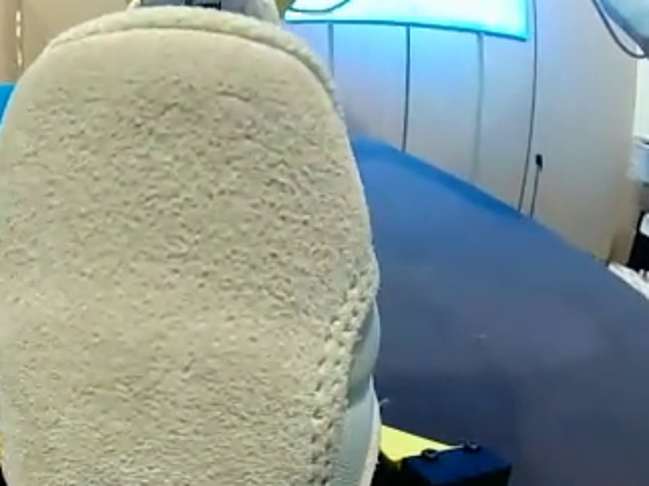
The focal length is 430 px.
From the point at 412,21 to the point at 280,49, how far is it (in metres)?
1.772

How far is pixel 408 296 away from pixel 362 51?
2115 millimetres

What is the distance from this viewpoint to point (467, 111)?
2.155 metres

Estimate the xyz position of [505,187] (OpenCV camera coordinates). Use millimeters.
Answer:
(1100, -326, 2371)

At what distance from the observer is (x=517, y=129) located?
2244 millimetres

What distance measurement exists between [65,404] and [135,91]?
0.044 m

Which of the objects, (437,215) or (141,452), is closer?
(141,452)

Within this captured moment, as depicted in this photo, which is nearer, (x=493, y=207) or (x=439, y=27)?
(x=493, y=207)

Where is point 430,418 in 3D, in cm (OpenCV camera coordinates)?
(4.7, 6.9, 16.0)

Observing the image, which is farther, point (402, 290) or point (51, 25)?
point (51, 25)

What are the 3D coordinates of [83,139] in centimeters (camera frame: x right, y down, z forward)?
(-3.1, -1.4, 4.8)

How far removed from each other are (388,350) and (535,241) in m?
0.278

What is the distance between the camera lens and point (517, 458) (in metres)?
0.140

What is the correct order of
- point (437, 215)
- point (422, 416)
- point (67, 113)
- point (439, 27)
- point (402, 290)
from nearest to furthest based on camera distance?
point (67, 113)
point (422, 416)
point (402, 290)
point (437, 215)
point (439, 27)

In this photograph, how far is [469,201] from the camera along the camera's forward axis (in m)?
0.516

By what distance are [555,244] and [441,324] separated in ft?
0.833

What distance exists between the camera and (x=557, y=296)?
28.5 cm

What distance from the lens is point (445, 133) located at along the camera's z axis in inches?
87.29

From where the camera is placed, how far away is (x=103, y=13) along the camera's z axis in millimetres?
2032

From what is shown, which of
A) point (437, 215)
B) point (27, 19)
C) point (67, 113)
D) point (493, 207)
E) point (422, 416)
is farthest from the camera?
point (27, 19)

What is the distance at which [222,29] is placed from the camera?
0.177 ft

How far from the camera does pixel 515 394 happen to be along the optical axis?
17.8cm

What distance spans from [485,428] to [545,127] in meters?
2.547
